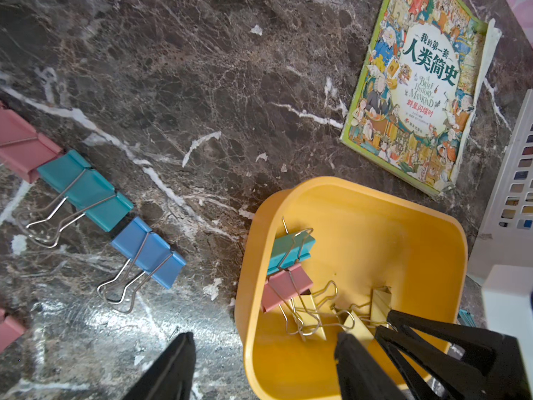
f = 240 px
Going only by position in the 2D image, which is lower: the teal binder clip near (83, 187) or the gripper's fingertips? the gripper's fingertips
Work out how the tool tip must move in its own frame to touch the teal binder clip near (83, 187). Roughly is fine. left 12cm / up 3cm / forward 8cm
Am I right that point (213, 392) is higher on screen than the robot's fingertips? no
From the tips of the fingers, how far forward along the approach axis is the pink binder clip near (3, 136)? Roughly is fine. approximately 8cm
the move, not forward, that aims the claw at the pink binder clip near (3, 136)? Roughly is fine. left 15cm / up 6cm
